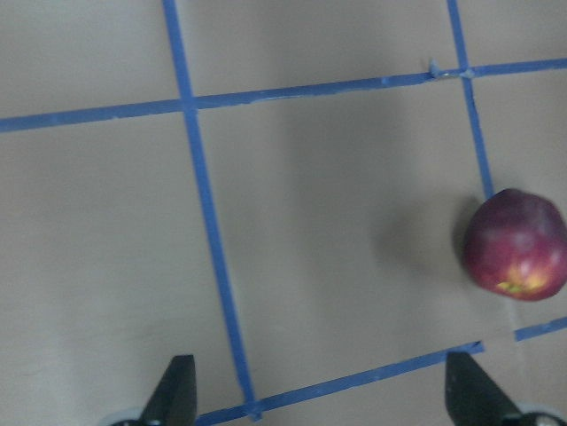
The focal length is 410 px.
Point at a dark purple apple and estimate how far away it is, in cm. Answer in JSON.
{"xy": [515, 253], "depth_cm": 31.5}
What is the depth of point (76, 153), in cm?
30.3
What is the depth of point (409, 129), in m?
0.355
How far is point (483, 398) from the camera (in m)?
0.116
